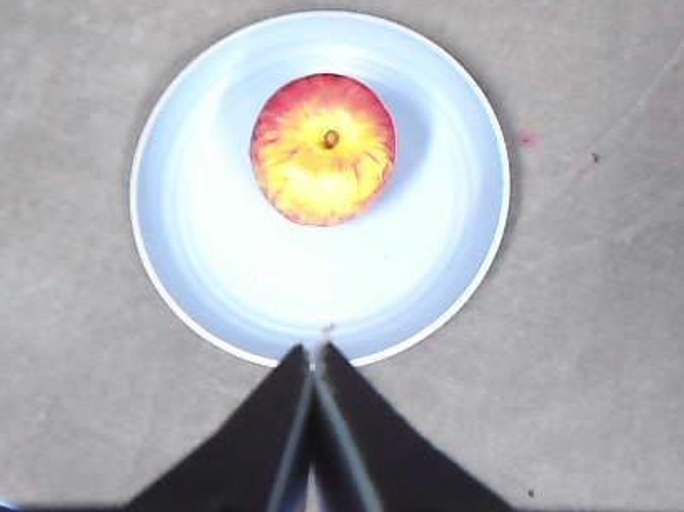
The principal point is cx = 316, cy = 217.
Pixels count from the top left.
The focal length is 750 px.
Where in 3D space is the apple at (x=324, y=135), relative to the camera? Use the camera axes x right, y down, z forward and give the answer in centimetres.
(0.4, -3.9, 35.5)

